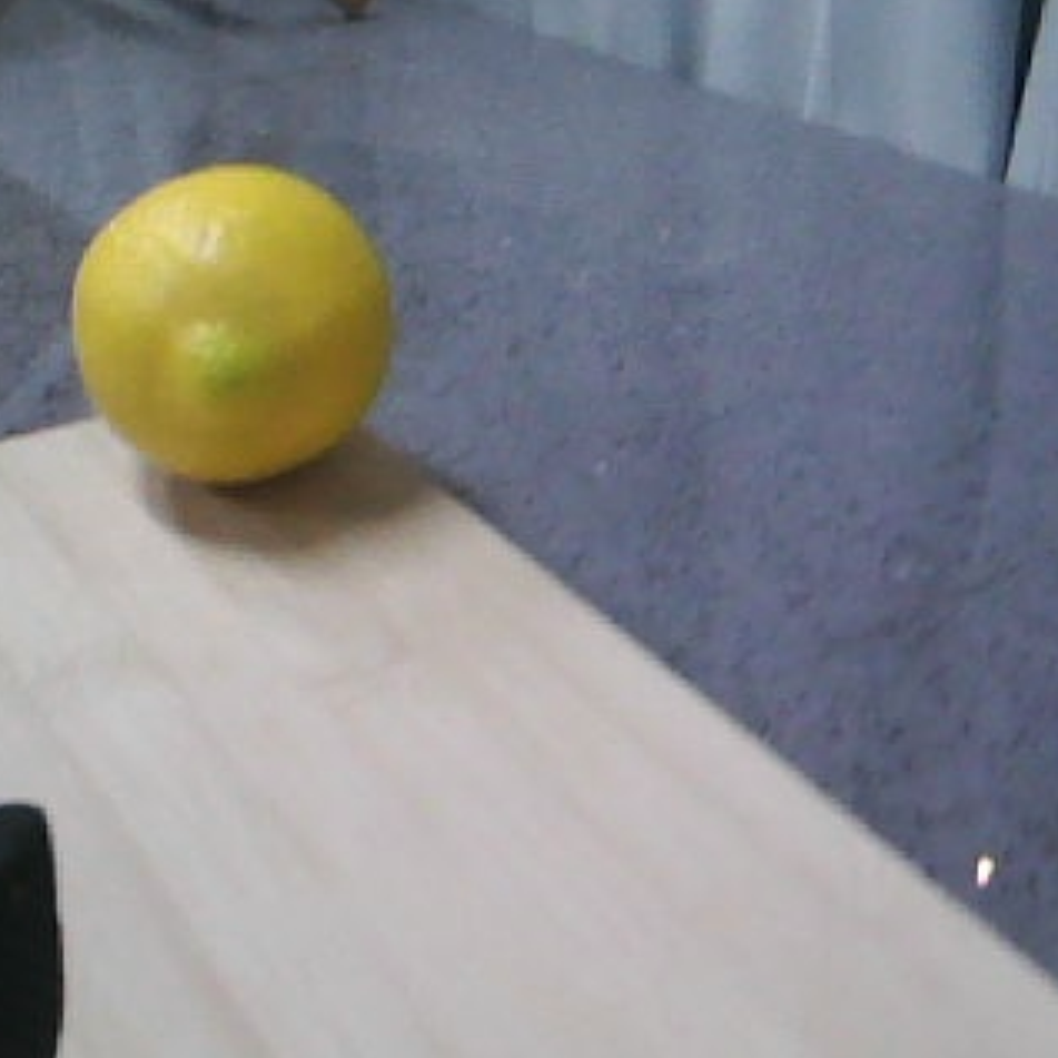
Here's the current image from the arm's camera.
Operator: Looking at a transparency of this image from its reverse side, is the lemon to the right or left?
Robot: right
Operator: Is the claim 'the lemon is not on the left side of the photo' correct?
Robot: no
